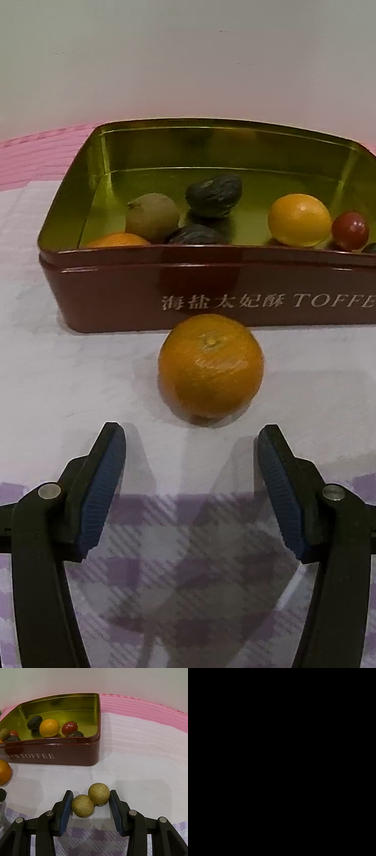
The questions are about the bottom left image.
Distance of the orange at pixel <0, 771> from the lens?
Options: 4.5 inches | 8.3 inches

4.5 inches

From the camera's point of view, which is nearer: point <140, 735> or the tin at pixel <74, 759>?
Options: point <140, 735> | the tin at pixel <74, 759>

the tin at pixel <74, 759>

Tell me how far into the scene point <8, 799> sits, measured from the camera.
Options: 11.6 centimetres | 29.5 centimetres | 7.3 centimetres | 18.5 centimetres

11.6 centimetres

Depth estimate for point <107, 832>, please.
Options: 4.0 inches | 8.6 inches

4.0 inches

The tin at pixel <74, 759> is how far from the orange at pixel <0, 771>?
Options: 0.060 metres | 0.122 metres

0.122 metres

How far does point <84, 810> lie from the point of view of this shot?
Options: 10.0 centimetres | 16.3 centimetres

10.0 centimetres

